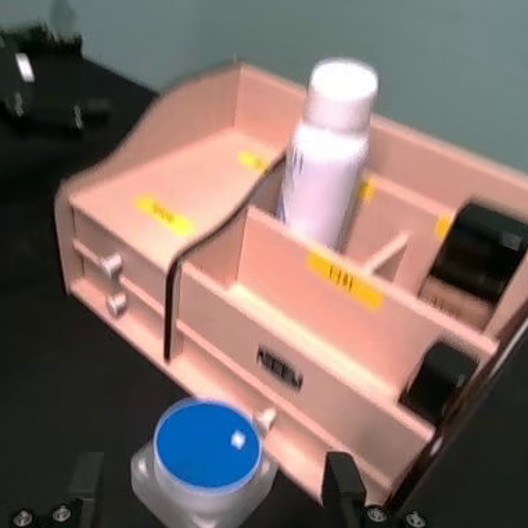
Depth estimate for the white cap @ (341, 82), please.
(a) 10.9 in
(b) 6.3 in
a
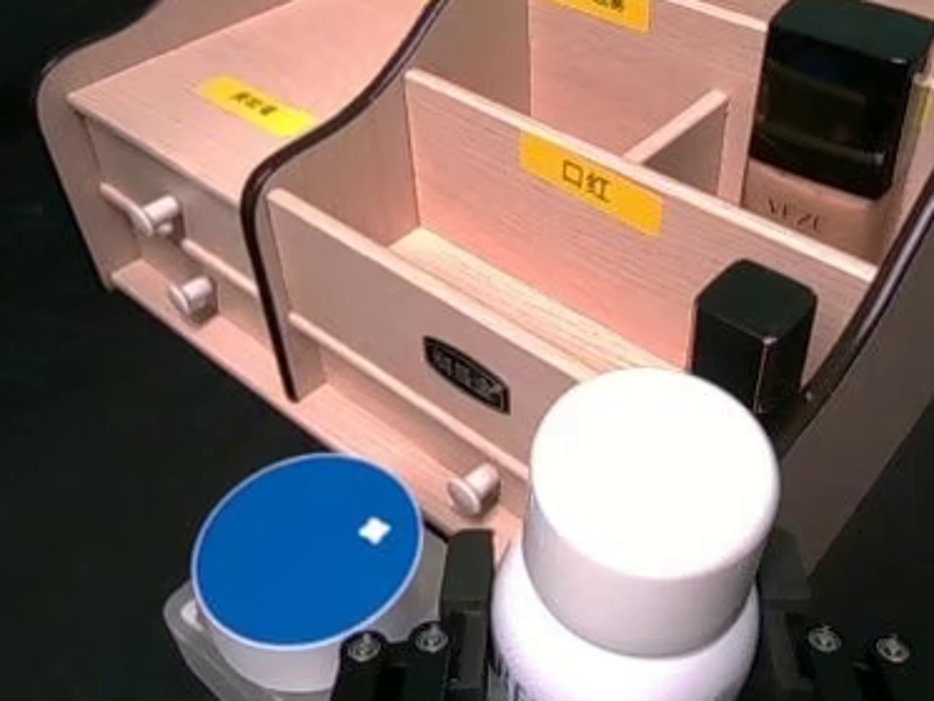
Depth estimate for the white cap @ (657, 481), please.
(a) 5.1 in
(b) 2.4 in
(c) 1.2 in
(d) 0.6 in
a
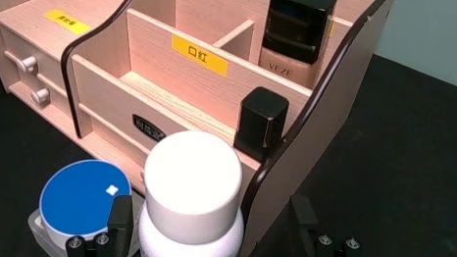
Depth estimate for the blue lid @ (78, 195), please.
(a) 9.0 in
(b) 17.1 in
a
